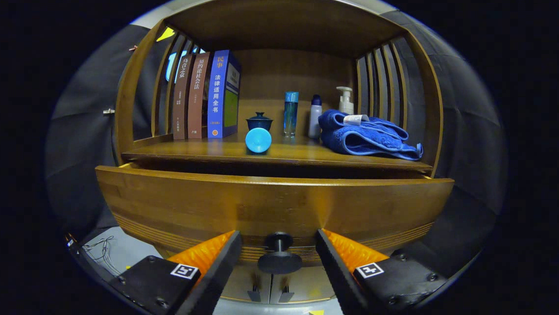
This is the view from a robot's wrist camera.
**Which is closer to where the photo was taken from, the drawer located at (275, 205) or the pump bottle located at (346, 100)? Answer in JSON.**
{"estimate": "drawer"}

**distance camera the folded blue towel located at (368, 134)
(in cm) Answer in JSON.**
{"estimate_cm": 21.9}

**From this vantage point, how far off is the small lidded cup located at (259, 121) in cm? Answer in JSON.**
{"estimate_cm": 39.4}

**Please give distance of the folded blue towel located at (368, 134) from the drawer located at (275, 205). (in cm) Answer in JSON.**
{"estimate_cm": 19.1}

